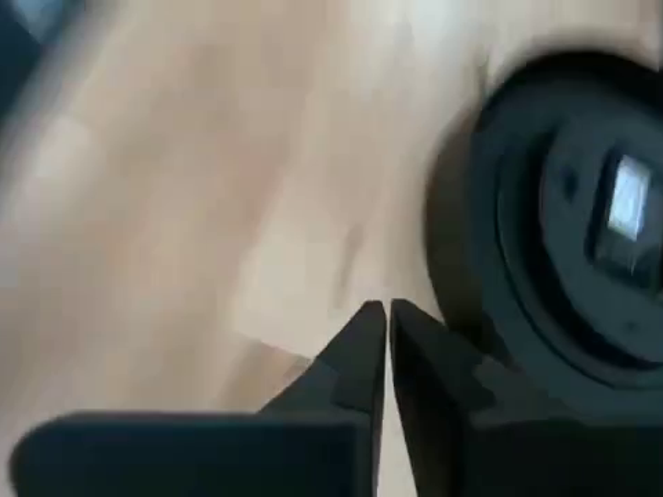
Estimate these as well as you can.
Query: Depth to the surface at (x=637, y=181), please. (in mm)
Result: 218 mm.
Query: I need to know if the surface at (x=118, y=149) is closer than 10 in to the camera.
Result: Yes.
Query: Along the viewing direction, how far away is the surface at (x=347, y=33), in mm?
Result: 215 mm.
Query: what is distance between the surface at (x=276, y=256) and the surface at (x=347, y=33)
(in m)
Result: 0.12 m.
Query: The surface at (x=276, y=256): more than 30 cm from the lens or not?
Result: No.
